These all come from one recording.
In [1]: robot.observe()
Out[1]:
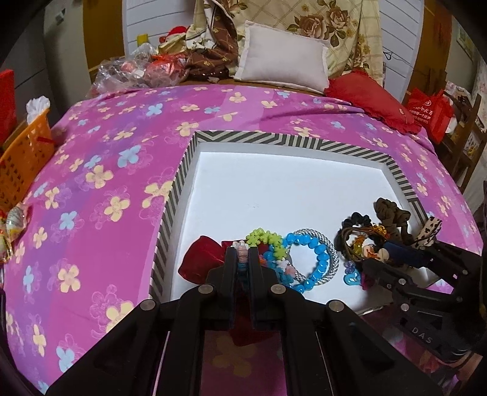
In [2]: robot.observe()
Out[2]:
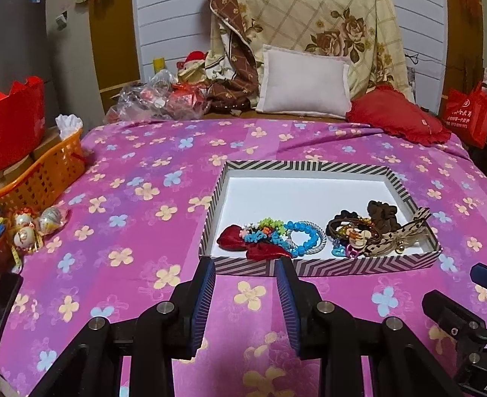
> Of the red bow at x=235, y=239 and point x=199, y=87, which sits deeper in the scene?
point x=199, y=87
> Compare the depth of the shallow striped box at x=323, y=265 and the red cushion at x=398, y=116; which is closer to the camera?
shallow striped box
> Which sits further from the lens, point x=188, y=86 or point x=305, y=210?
point x=188, y=86
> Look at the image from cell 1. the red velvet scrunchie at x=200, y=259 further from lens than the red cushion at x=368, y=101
nope
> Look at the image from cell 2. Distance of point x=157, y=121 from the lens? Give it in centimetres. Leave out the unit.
78.7
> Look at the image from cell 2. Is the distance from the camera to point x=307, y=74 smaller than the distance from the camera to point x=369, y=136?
nope
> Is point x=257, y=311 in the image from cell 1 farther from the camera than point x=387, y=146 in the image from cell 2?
nope
